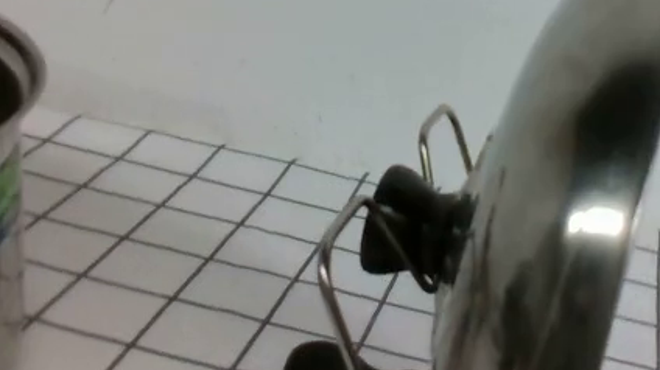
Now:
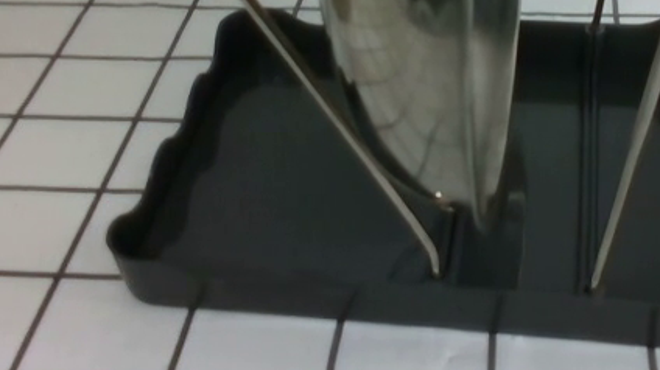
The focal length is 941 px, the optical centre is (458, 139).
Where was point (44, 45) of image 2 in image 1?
[123, 331]
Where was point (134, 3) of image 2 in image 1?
[214, 307]
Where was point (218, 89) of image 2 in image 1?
out of view
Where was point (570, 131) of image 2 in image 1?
out of view
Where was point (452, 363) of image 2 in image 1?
out of view
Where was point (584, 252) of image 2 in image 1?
out of view
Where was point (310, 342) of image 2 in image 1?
out of view
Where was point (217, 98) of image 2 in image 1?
out of view
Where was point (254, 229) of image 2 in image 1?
out of view
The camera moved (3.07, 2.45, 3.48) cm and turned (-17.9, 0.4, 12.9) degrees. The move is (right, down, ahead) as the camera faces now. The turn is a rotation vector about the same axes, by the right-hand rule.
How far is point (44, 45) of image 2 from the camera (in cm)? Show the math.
In image 1: (123, 331)
Lens distortion: small
Without the rotation = (123, 331) rotated by (17.9, -0.4, -12.9) degrees = (142, 106)
Parallax in x = 142 − 44 = 98 px
Pixels from centre = 142 − 458 = -316 px
Depth = (focal length × move right − pixels from centre × move ahead) / parallax = (941 × 3.07 − (-316) × 3.48) / 98 = (2888.87 − (-1099.68)) / 98 = 3988.55 / 98 = 40.7 cm
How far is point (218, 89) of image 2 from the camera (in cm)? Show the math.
In image 1: out of view, so can't triangulate
Depth ≈ 38.4 cm
